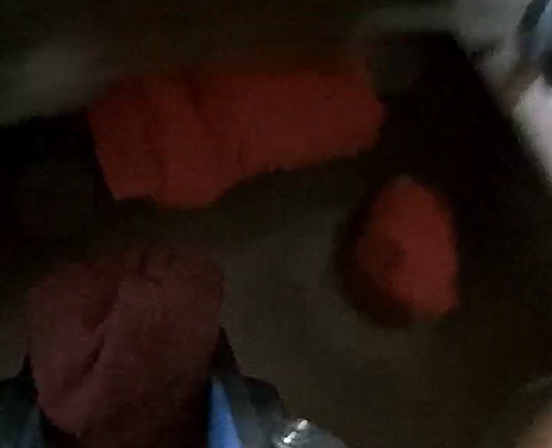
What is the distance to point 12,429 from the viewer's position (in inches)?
2.62

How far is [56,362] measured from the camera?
7.6 cm

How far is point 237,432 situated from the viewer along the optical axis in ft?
0.251

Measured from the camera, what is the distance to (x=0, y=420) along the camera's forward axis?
0.223 ft
